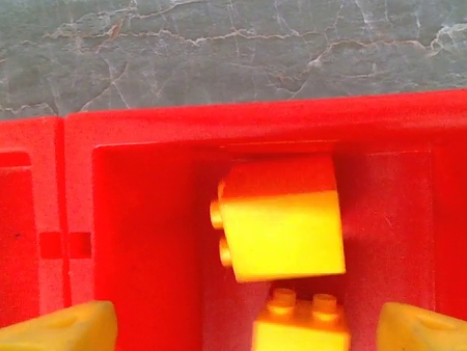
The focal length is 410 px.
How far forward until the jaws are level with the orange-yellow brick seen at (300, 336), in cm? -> 2.9 centimetres
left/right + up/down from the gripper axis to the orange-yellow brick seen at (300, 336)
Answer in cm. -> Right 1.7 centimetres / down 3.8 centimetres
